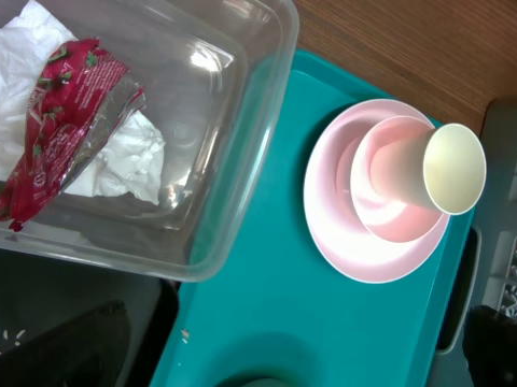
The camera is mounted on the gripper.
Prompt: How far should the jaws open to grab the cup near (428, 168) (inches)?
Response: Approximately 2.7 inches.

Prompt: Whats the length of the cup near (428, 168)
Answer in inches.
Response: Approximately 3.8 inches.

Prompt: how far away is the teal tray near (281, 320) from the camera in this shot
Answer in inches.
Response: Approximately 13.5 inches.

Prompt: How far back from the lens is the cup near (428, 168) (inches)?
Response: Approximately 11.7 inches.

